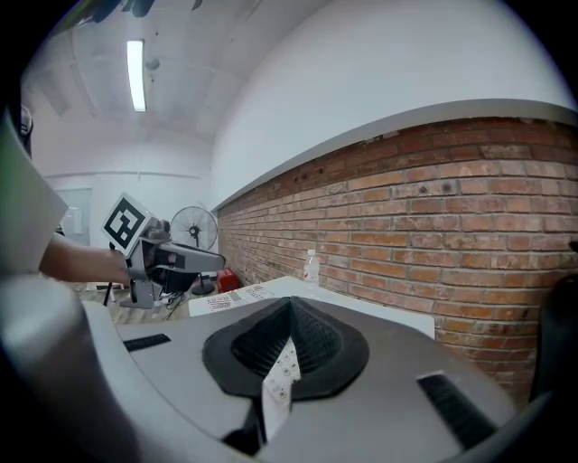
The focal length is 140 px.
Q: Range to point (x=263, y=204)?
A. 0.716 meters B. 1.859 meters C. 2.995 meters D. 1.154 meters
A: D
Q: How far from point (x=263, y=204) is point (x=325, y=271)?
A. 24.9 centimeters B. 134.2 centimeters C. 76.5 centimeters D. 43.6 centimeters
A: C
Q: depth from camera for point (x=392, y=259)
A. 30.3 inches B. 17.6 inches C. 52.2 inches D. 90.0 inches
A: B
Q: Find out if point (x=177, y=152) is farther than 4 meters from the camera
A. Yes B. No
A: B
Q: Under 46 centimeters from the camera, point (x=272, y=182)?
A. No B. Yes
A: A
